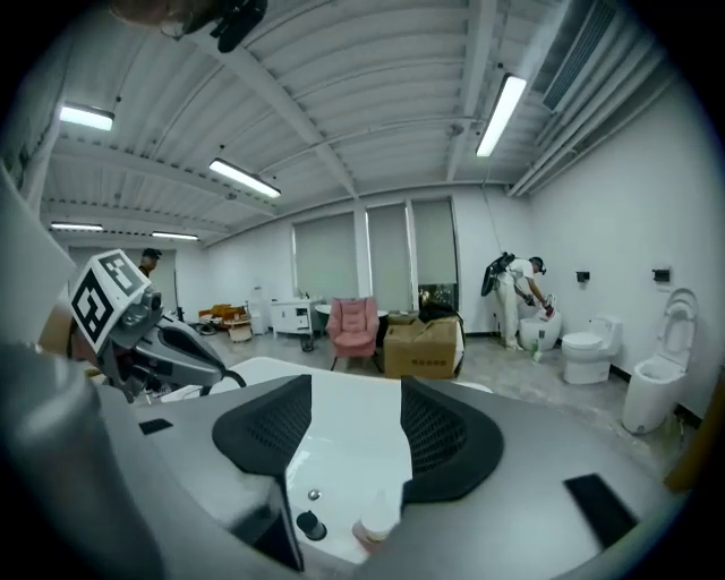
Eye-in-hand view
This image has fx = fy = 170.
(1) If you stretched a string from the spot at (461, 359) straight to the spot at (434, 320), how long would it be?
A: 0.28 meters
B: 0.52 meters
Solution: B
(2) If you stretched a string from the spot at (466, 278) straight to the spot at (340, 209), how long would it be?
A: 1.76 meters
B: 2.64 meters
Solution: B
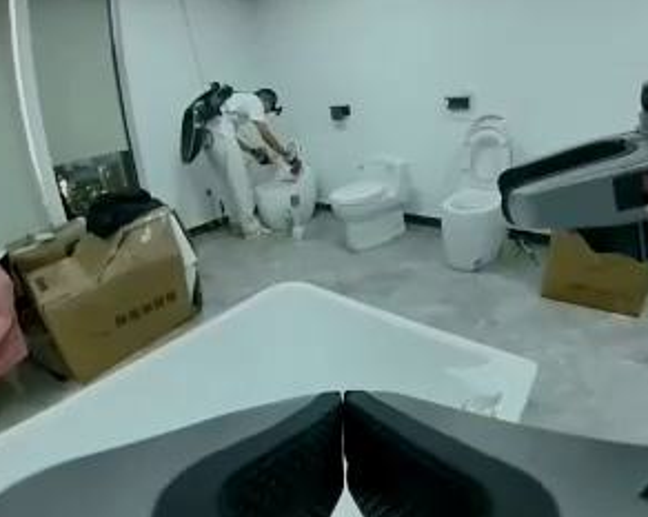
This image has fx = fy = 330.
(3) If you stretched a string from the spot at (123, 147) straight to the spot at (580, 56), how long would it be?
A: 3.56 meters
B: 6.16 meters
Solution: A
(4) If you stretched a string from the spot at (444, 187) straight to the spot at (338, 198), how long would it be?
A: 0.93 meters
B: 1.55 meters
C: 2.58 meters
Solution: A
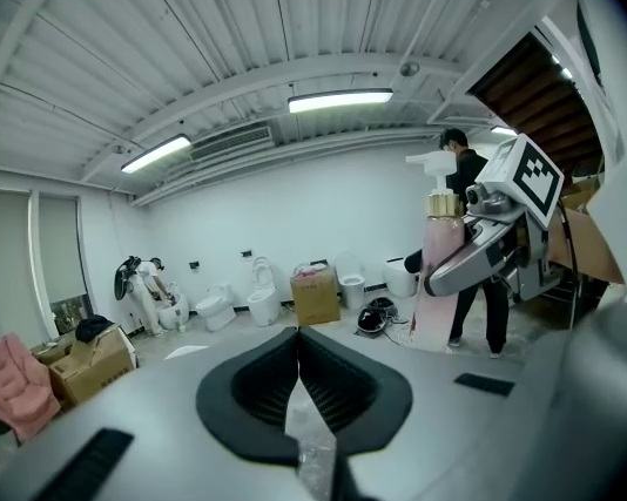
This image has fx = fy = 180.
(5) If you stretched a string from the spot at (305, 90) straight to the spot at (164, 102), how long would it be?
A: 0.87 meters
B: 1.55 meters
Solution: B
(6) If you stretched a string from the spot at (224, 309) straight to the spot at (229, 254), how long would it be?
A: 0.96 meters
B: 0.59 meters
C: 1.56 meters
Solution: A
